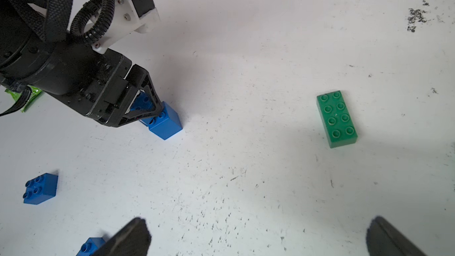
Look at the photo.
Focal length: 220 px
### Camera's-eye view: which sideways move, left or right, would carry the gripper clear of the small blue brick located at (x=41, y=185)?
right

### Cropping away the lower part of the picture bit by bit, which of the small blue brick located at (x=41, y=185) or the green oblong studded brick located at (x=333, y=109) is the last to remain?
the green oblong studded brick

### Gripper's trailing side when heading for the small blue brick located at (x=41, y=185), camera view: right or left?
right

